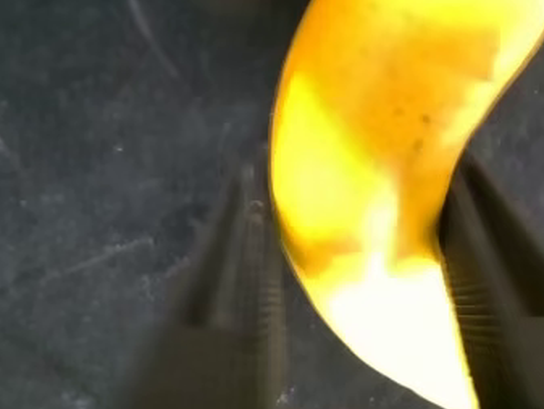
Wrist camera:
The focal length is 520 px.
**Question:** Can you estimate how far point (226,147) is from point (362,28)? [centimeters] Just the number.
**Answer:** 6.4

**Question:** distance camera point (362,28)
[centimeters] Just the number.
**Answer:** 8.4

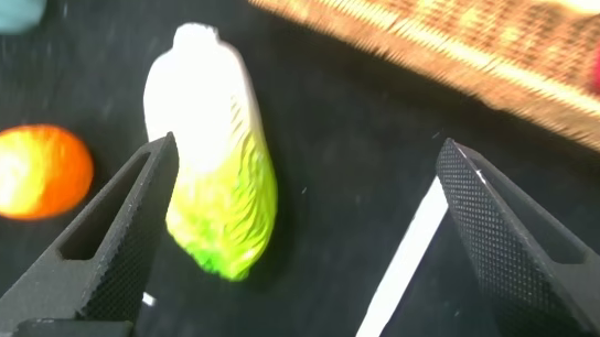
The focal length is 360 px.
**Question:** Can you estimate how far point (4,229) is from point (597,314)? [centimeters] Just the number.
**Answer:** 42.6

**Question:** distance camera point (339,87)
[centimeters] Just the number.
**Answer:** 27.1

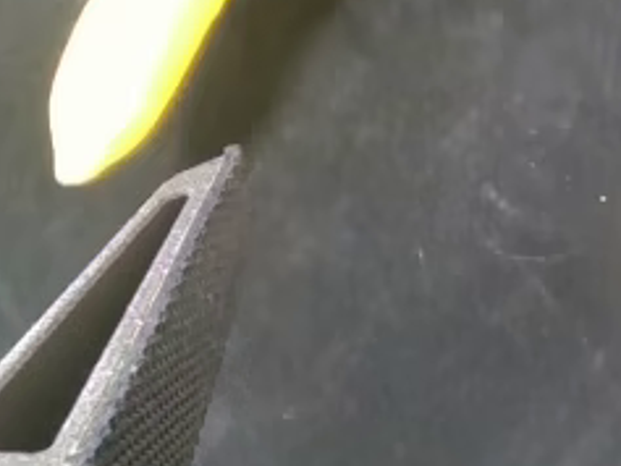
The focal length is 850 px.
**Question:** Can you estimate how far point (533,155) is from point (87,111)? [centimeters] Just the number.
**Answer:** 15.1

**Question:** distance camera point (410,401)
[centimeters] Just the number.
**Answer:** 28.5

